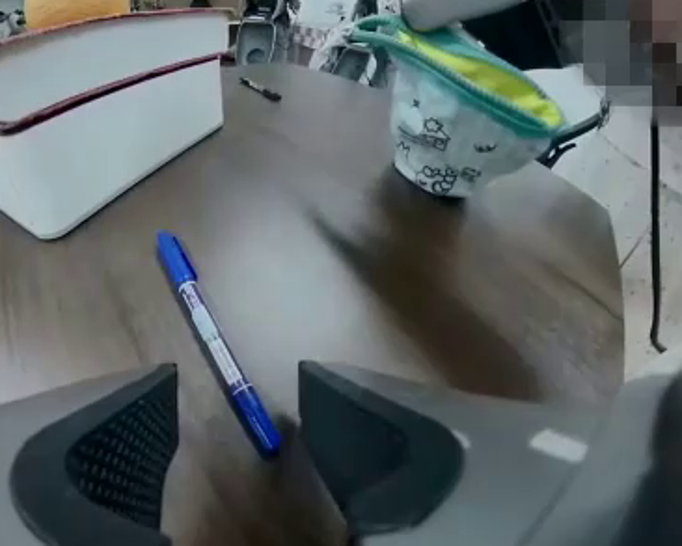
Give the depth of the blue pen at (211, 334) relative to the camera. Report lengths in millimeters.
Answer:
That's 127 millimeters.
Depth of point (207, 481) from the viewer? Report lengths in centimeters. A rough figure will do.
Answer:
Point (207, 481) sits about 10 centimeters away.
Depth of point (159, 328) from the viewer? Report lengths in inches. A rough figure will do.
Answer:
Roughly 5 inches from the viewpoint.
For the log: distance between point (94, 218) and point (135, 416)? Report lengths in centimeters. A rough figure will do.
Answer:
Roughly 19 centimeters in a straight line.
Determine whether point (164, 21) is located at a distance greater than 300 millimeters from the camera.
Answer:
No
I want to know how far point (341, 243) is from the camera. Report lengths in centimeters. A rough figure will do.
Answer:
About 21 centimeters from the camera.
